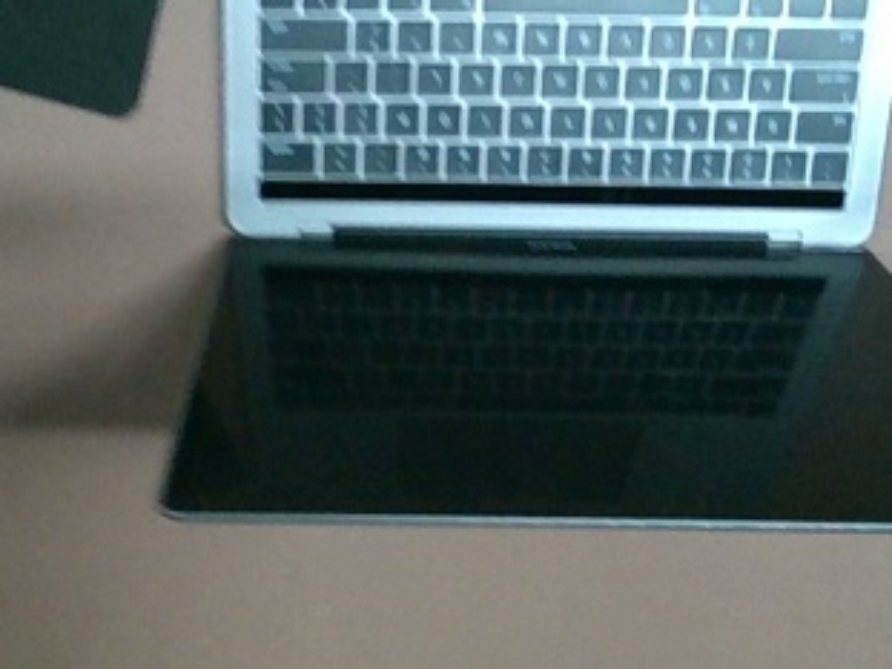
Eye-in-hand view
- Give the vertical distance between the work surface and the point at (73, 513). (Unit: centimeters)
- 0.0 cm.
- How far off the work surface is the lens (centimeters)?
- 51.7 cm.
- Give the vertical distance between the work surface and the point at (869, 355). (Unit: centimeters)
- 9.8 cm.
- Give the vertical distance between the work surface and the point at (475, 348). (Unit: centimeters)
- 9.8 cm.
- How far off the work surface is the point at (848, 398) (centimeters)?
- 12.8 cm.
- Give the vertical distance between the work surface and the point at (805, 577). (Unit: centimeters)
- 0.0 cm.
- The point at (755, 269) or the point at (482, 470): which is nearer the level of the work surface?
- The point at (755, 269).
